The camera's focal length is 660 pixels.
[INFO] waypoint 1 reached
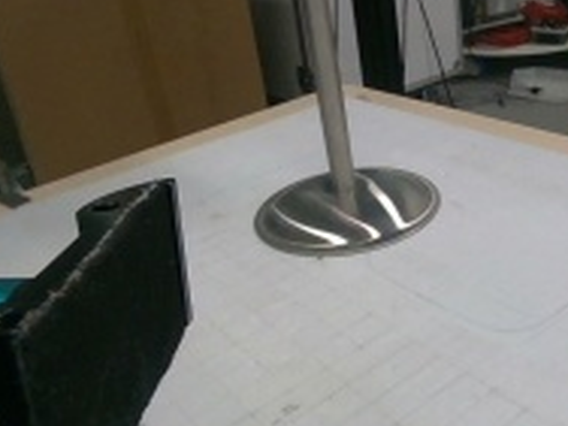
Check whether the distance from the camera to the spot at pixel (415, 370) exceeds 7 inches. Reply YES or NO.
YES
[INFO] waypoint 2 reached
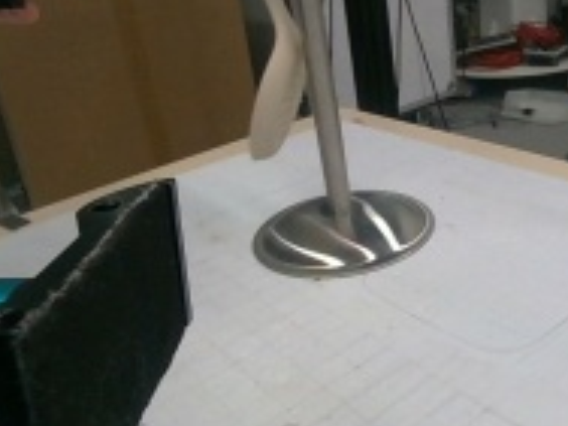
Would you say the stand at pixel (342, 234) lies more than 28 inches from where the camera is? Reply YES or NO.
NO
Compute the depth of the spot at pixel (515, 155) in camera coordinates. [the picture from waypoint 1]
The camera is 22.1 inches from the spot at pixel (515, 155).
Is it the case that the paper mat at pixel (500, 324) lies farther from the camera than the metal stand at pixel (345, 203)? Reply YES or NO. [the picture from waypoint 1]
NO
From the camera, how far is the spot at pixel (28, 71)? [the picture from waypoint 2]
It's roughly 84.1 inches from the lens.
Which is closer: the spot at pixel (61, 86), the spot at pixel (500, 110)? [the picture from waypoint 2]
That would be the spot at pixel (61, 86).
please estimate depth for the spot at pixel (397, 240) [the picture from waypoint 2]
It's 19.6 inches away.
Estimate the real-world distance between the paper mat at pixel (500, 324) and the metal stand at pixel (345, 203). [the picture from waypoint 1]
Looks like 7.2 inches.
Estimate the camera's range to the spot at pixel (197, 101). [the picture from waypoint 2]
Its depth is about 94.6 inches.
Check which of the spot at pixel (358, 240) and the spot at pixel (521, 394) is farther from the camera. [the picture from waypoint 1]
I think the spot at pixel (358, 240).
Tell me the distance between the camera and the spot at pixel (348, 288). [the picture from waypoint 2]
18.0 inches or so.
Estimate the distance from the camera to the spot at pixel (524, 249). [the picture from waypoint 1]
16.7 inches from the camera.
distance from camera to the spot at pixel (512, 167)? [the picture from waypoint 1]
The depth is 21.3 inches.
